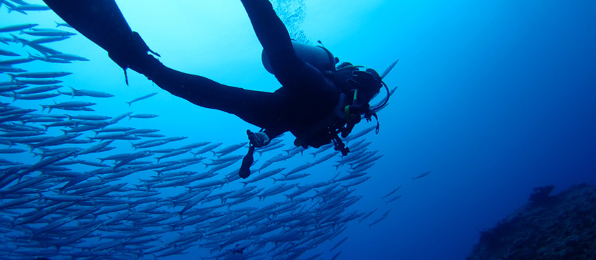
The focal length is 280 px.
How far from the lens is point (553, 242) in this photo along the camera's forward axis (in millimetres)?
6238

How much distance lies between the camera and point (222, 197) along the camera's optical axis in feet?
32.5

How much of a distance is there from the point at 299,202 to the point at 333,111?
27.0ft

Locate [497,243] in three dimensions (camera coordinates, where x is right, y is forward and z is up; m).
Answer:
(7.91, 11.21, -4.50)

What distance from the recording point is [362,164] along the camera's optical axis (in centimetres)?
1005

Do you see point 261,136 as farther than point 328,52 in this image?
No

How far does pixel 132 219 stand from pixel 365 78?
9171 millimetres

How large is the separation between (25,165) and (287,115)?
822 cm

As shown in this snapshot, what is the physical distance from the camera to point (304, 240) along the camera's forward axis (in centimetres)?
1202

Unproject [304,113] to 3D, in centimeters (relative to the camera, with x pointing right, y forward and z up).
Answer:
(5, 249, 15)

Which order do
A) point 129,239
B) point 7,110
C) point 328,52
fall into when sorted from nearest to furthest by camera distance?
point 328,52
point 7,110
point 129,239

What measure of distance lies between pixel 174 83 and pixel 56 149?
8383 mm

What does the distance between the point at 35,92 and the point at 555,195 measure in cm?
1875

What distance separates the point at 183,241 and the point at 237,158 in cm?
364

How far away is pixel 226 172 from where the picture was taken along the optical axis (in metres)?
42.7

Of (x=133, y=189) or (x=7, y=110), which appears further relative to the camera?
(x=133, y=189)

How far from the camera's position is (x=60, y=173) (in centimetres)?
779

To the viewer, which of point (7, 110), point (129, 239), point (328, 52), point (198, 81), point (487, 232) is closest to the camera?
point (198, 81)

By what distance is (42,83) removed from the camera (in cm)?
689

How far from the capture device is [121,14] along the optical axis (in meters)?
1.61

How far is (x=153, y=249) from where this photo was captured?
10688 millimetres

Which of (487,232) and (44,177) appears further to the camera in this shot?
(487,232)

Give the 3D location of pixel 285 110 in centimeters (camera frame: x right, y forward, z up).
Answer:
(-11, 244, 17)
